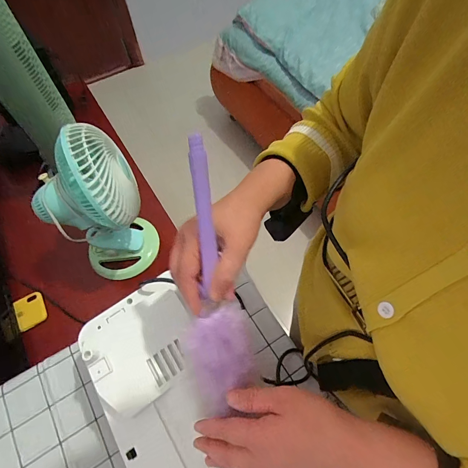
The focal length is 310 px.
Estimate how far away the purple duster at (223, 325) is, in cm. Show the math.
Endpoints: (188, 137), (238, 387)
True span: about 25.1 cm
Span in the image = sqrt((238 - 188)^2 + (387 - 137)^2) = 255 px
Depth = focal length * true span / span in the image = 310 * 25.1 / 255 = 30.5 cm
